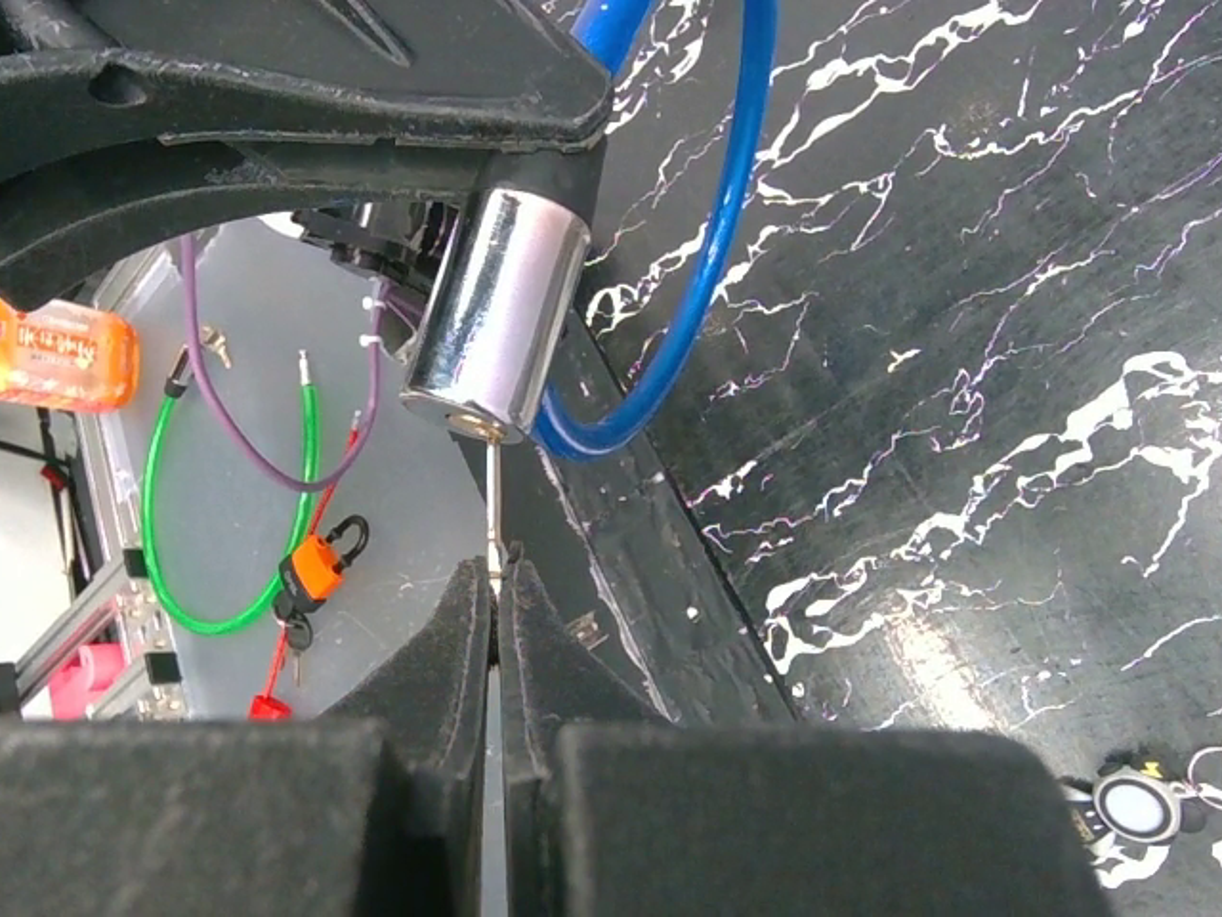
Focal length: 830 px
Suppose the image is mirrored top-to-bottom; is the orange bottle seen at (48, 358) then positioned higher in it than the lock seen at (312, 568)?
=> no
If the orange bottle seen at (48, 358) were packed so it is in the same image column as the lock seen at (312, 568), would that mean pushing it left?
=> no
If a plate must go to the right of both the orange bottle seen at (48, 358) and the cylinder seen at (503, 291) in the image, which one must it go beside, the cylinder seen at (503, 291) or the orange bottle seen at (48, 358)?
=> the cylinder
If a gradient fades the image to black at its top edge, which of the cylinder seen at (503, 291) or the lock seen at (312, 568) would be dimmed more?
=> the cylinder
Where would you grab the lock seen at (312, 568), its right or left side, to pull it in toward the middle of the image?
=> right
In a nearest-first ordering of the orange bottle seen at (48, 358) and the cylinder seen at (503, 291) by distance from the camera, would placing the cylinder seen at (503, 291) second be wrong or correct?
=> wrong
